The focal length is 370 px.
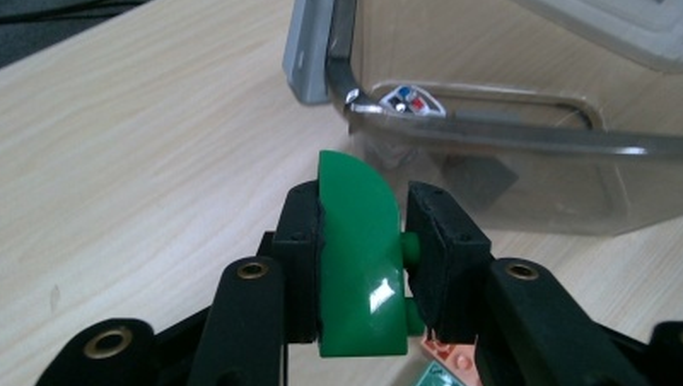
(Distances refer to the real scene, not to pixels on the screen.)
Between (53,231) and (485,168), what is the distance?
0.915 ft

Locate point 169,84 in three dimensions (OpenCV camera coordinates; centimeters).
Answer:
(-14.5, -9.2, 30.9)

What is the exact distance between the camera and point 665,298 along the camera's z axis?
0.241 metres

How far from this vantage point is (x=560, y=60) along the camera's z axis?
0.333 metres

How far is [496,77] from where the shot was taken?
0.321 metres

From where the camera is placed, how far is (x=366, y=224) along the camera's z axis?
3.78 inches

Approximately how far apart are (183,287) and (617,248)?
292mm

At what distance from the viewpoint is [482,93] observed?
311 millimetres

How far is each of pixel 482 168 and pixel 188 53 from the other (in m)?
0.275

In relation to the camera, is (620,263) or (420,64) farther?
(420,64)

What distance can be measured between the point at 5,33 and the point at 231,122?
1.431 metres

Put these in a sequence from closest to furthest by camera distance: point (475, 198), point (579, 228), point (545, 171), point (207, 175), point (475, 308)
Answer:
point (475, 308) → point (545, 171) → point (475, 198) → point (579, 228) → point (207, 175)

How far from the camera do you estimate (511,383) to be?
0.217 ft

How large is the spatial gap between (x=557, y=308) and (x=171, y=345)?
68 mm

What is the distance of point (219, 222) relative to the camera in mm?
255

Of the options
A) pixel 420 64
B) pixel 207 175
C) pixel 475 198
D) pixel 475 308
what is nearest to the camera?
pixel 475 308

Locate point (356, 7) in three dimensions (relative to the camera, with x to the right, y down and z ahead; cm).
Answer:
(0.7, -8.8, 17.7)

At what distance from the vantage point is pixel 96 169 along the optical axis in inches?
10.68

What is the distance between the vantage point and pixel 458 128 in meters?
0.138

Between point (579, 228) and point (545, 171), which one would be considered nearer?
point (545, 171)

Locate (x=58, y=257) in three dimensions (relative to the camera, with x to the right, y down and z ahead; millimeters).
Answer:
(-189, 43, 242)

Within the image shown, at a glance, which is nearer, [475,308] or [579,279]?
[475,308]

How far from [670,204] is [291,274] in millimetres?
222
